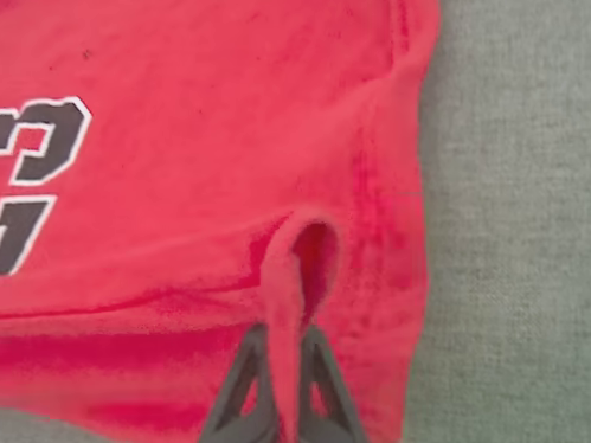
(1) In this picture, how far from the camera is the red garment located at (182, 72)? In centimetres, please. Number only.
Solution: 22.7
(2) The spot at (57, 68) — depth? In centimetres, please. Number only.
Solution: 25.9
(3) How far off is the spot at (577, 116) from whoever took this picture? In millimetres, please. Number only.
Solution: 174
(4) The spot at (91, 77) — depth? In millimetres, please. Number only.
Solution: 246
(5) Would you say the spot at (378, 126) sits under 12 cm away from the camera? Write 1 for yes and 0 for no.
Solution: 0
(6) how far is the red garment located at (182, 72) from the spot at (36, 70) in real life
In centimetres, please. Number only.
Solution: 8.4
